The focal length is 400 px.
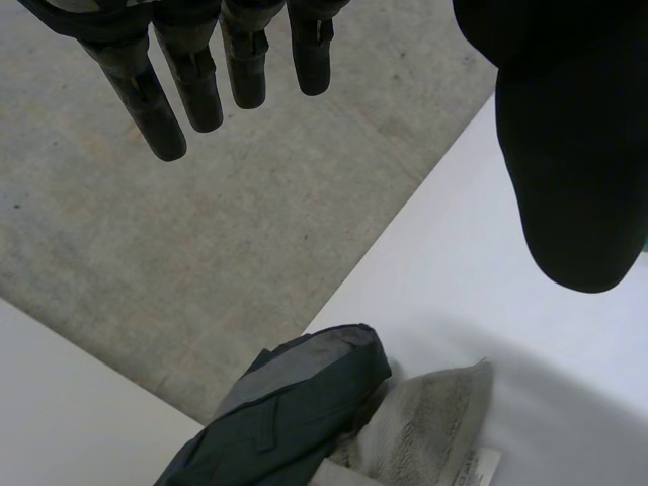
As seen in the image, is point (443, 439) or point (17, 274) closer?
point (443, 439)

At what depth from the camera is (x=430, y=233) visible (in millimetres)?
526

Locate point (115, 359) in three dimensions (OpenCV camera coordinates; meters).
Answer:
(-0.338, 0.184, 0.638)

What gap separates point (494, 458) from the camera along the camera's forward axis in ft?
0.764

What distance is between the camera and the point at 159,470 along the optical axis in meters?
0.509

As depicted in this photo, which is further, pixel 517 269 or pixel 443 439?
pixel 517 269

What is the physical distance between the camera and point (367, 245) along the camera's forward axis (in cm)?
69.7

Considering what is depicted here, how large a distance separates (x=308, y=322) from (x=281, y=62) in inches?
17.06

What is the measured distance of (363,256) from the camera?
694 millimetres

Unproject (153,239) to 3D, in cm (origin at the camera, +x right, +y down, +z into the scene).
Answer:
(-27.2, -1.1, 62.8)

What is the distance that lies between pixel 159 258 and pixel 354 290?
31.5 cm

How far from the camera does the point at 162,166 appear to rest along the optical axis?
24.34 inches

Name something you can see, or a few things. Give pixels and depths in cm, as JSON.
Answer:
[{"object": "grey garment", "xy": [425, 430], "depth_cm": 28.2}, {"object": "white tag", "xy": [468, 469], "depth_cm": 23.7}]

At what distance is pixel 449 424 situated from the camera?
0.270 m

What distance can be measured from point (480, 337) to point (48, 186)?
62.6cm

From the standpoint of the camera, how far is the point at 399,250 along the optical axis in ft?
1.893

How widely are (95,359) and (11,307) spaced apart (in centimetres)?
14.2

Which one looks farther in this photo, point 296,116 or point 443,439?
point 296,116
